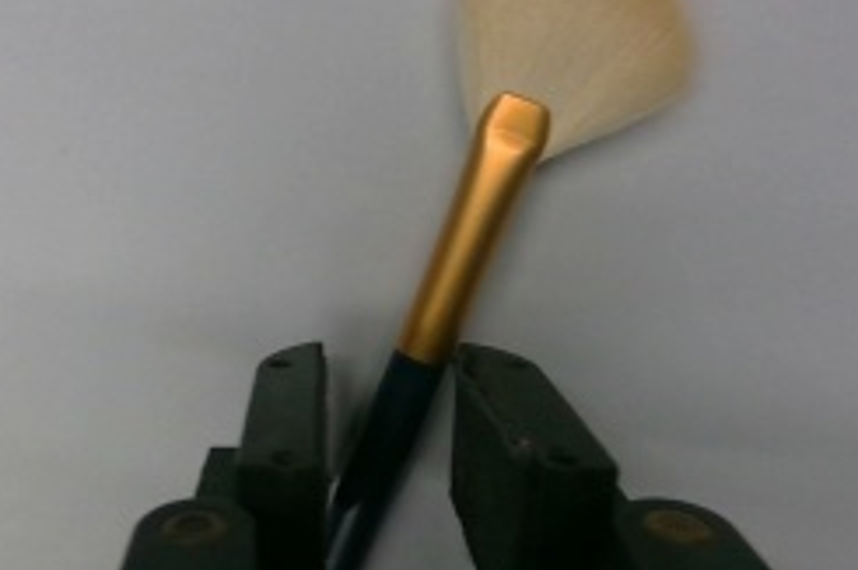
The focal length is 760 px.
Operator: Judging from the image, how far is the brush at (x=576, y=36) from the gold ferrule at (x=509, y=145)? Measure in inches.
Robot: 0.6 in
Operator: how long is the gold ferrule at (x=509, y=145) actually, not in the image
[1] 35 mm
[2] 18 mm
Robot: [1] 35 mm
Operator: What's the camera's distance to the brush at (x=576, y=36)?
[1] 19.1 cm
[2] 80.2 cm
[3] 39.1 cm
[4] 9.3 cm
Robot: [4] 9.3 cm
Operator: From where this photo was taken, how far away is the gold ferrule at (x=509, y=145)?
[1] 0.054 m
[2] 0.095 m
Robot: [2] 0.095 m
